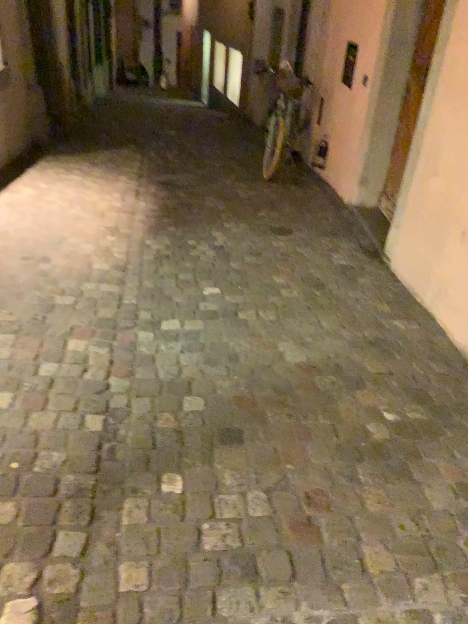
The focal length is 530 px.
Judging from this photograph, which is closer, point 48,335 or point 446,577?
point 446,577

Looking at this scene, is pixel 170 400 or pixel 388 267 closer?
pixel 170 400

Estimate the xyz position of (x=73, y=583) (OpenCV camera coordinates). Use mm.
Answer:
(-402, 678, 1327)

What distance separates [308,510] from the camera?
1.59m

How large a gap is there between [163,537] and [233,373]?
87 cm

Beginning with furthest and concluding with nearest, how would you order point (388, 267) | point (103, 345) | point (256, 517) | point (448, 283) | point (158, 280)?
point (388, 267) > point (158, 280) > point (448, 283) > point (103, 345) > point (256, 517)

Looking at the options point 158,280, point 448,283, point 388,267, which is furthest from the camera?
point 388,267

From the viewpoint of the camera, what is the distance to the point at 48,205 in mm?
4045

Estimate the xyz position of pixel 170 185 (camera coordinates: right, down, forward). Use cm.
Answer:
(-56, -113, 466)

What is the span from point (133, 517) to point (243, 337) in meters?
1.15

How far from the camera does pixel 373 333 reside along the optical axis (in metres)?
2.61

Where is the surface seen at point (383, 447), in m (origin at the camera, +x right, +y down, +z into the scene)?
(0.52, 0.47, 1.85)

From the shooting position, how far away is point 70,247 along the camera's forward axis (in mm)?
3452

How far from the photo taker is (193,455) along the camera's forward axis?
178 centimetres

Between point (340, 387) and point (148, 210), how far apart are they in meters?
2.56

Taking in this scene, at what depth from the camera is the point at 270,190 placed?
4.76 meters

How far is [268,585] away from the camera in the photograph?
135cm

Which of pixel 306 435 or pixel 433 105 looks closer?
pixel 306 435

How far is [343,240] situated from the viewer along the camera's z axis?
395 centimetres

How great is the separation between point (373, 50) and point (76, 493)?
12.6 feet

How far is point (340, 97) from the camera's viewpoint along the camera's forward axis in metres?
4.61

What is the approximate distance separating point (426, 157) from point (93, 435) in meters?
2.31

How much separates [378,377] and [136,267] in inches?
65.6
